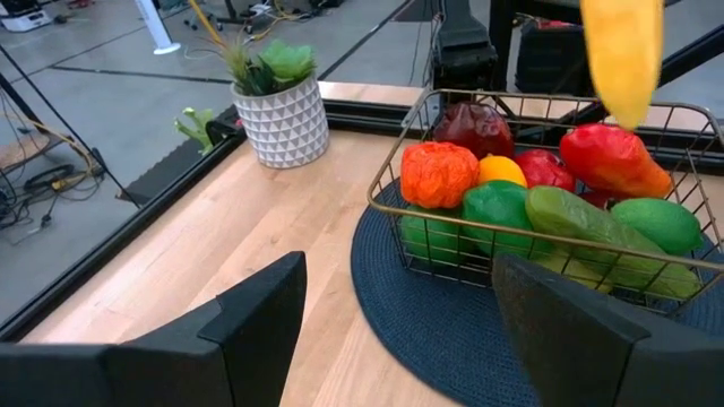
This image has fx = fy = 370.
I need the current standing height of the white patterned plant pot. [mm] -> 115 mm
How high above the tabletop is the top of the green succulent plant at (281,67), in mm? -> 168 mm
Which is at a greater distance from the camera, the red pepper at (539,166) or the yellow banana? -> The red pepper
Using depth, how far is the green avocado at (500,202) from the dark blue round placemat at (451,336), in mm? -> 136 mm
